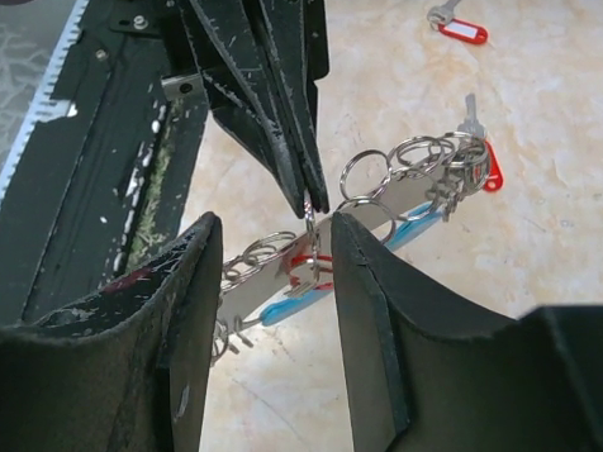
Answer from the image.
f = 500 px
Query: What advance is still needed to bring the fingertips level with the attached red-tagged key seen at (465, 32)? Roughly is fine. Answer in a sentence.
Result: Measured along the approach axis, the fingertips are short of the attached red-tagged key seen at (465, 32) by 12 inches.
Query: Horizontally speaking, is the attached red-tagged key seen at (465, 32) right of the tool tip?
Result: Yes
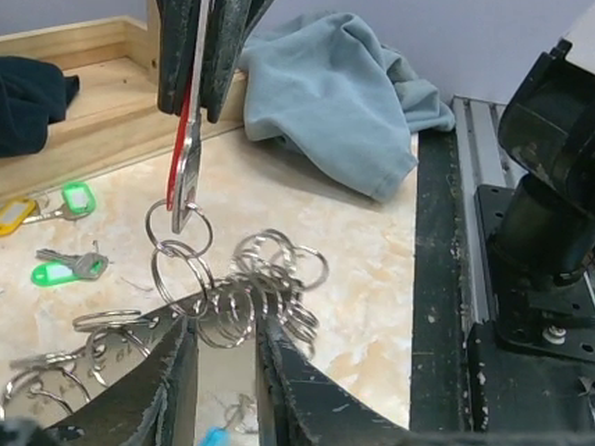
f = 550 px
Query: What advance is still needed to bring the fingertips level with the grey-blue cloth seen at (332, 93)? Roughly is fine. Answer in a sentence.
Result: Measured along the approach axis, the fingertips are short of the grey-blue cloth seen at (332, 93) by 14 inches.
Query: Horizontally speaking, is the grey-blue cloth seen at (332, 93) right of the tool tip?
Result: Yes
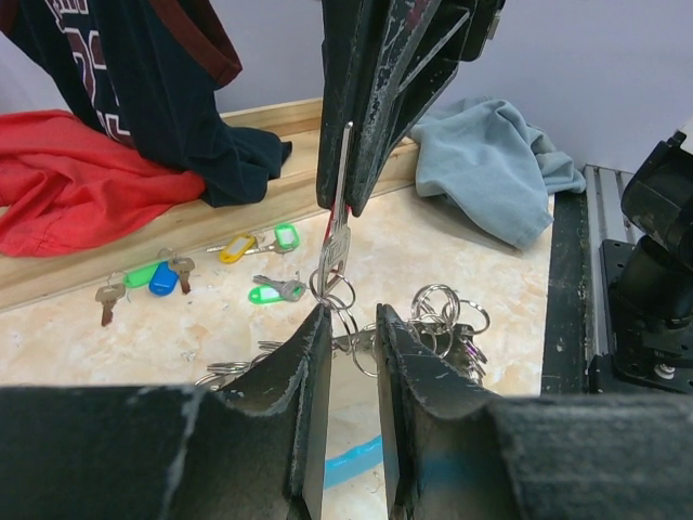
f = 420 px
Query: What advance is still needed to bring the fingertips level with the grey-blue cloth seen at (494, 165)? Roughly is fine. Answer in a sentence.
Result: Measured along the approach axis, the fingertips are short of the grey-blue cloth seen at (494, 165) by 13 inches.
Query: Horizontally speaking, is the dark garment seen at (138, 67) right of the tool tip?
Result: No
